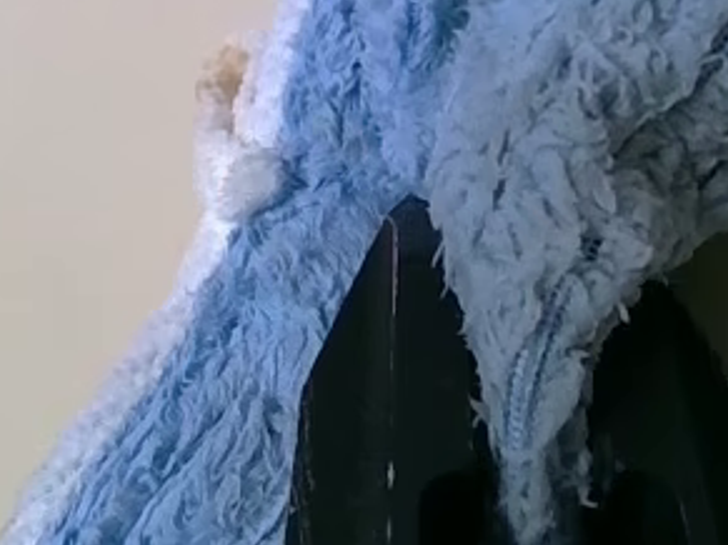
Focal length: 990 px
**Is the point at (293, 243) or the point at (113, 336) the nearer one?**
the point at (293, 243)

**Which lies at a shorter distance from the camera: the point at (203, 496) or the point at (328, 471)?**
the point at (328, 471)

**How distant is the point at (293, 243) from the point at (419, 168)? Answer in centimeters.**
1.9 centimetres

**does the point at (291, 223) sit closer to the lens than the point at (621, 63) does**
nope

**Is distance camera to the point at (419, 168) smaller than 5 centimetres?**
nope

